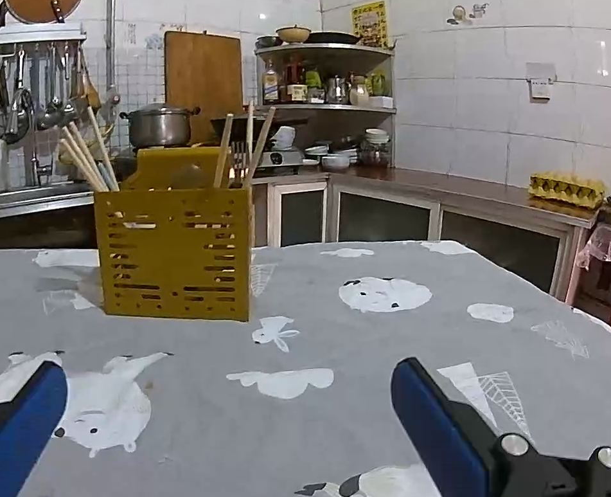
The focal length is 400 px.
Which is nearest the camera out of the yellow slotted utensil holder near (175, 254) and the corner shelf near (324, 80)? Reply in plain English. Measured from the camera, the closer of the yellow slotted utensil holder near (175, 254) and the corner shelf near (324, 80) is the yellow slotted utensil holder.
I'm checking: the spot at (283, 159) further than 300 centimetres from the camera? no
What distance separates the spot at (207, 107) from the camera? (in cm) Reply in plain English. The spot at (207, 107) lies at roughly 182.1 centimetres from the camera.
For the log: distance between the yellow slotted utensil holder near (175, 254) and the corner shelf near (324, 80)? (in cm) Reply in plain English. The segment joining the yellow slotted utensil holder near (175, 254) and the corner shelf near (324, 80) has a length of 197.8 centimetres.
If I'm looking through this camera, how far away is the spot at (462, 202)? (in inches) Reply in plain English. The estimated depth of the spot at (462, 202) from the camera is 49.8 inches.
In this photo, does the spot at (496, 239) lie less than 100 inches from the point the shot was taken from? yes
